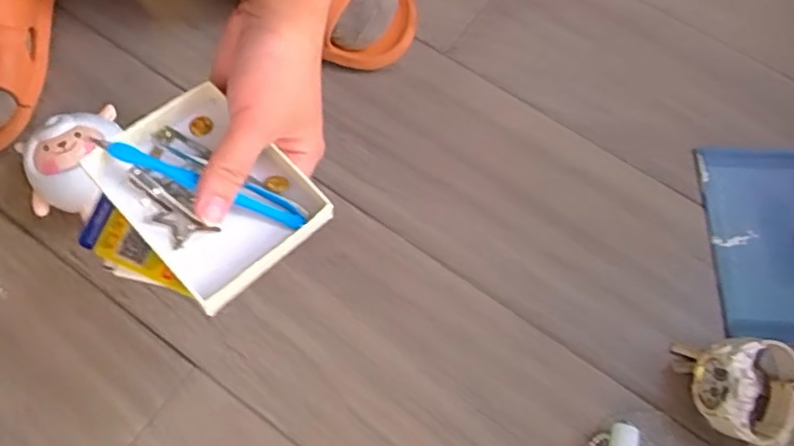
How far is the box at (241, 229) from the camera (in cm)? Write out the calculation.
Edge pixels: (143, 116), (272, 267)
Real span ≈ 9.3 cm
Span in pixels = √((272 − 143)² + (267 − 116)²) = 199 px
Focal length ≈ 630 px
Distance = focal length × real span / span in pixels = 630 × 9.3 / 199 = 29.4 cm
